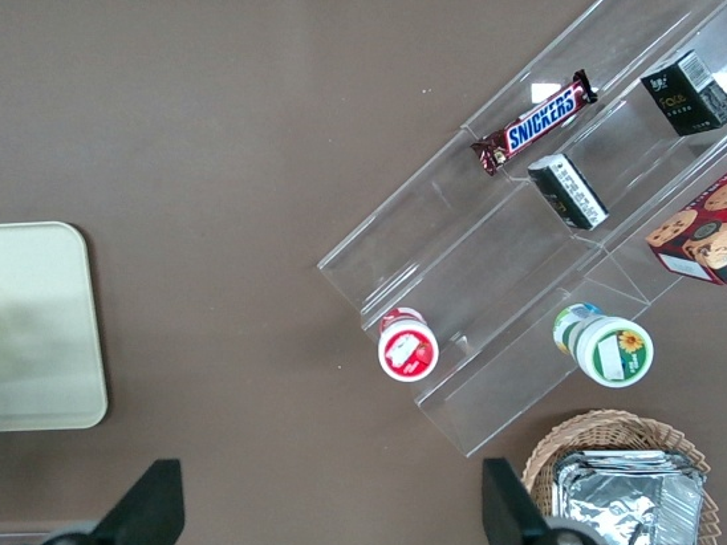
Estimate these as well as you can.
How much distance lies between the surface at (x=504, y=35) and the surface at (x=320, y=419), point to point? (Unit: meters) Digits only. 0.494
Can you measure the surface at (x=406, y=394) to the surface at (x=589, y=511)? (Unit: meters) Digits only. 0.244
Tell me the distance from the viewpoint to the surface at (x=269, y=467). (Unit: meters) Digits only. 0.665
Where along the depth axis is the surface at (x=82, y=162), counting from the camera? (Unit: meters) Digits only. 0.616
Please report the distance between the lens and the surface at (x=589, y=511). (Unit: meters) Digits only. 0.598
